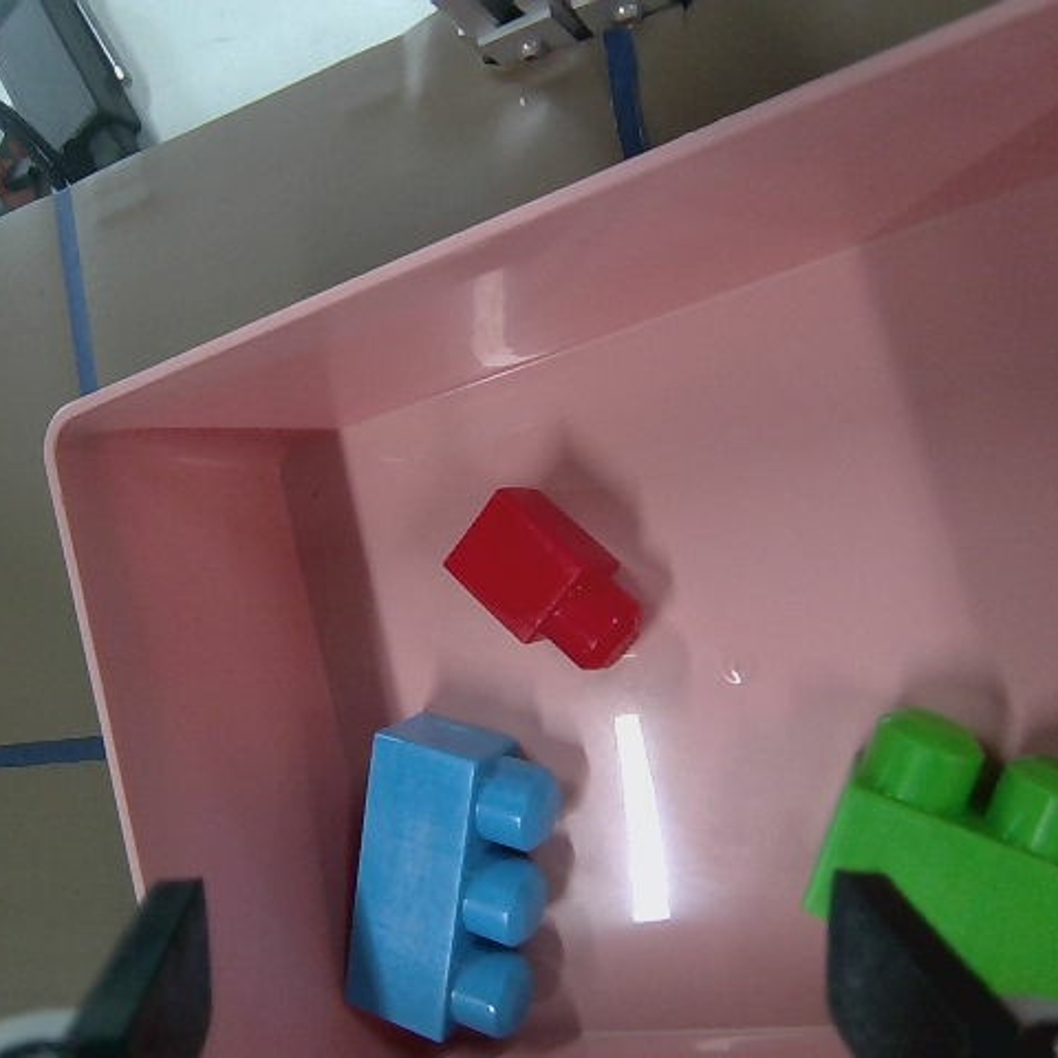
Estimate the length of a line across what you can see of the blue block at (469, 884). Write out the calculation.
Physical size ≈ 6.2 cm
Edges: (357, 866), (544, 896)
Size in the image = √((544 − 357)² + (896 − 866)²) = 189 px
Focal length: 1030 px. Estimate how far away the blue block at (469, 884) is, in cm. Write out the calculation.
Distance = focal length × physical size / size in the image = 1030 × 6.2 / 189 = 33.8 cm
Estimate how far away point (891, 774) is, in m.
0.266
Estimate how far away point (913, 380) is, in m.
0.284
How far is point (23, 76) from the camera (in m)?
0.519
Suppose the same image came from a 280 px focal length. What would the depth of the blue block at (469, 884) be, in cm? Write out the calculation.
Distance = focal length × physical size / size in the image = 280 × 6.2 / 189 = 9.2 cm
